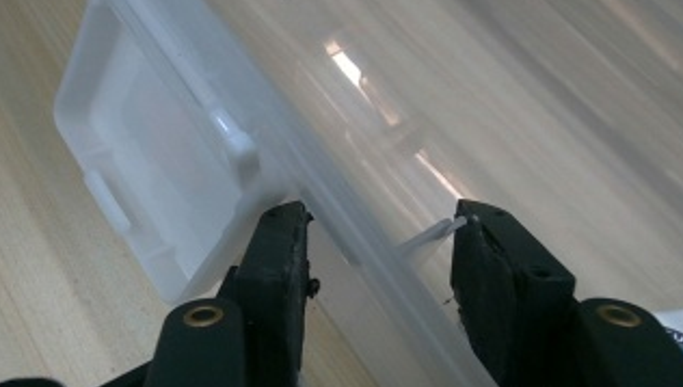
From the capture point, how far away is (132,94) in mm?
123

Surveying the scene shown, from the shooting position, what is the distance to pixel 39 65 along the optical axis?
0.201m

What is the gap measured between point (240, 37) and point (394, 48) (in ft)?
0.229

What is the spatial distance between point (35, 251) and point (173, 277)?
0.088 metres

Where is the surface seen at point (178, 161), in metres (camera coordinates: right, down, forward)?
(-0.039, -0.008, 0.113)

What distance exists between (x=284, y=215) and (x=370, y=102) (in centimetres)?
12.6

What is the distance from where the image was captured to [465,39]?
22.3cm

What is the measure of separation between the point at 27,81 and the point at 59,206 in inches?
2.43

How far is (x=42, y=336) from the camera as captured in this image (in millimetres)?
157

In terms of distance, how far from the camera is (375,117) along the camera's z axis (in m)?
0.202

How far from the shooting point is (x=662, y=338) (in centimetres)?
6.3

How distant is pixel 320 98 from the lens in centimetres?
20.4

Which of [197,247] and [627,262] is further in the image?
[627,262]

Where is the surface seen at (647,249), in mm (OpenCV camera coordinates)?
(123, 23, 187)

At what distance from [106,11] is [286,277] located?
81 millimetres

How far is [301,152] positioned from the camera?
0.080 metres

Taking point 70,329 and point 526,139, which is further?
point 526,139

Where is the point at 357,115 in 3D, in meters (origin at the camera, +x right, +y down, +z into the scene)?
(0.007, -0.033, 0.202)

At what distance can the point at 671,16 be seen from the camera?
0.789 ft

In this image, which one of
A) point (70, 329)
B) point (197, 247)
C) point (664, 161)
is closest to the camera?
point (197, 247)

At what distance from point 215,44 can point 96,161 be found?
66 millimetres

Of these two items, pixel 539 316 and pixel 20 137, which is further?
pixel 20 137

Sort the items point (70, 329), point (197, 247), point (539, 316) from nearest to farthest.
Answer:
point (539, 316) → point (197, 247) → point (70, 329)
